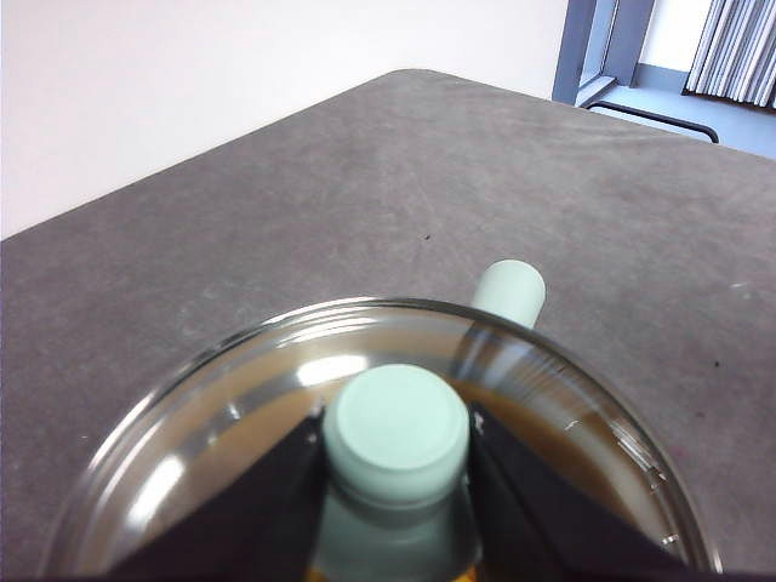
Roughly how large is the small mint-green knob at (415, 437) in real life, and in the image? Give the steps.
Actual size ≈ 2.7 cm
Endpoints: (324, 437), (467, 437)
Size in the image = 467 − 324 = 143 px
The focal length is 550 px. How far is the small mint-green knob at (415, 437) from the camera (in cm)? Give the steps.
Depth = focal length × actual size ÷ size in the image = 550 × 2.7 ÷ 143 = 10.4 cm
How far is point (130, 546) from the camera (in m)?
0.14
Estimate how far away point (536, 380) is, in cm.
17.7
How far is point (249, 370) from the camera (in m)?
0.18
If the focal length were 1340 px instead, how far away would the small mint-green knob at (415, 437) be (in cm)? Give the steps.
Depth = focal length × actual size ÷ size in the image = 1340 × 2.7 ÷ 143 = 25.3 cm
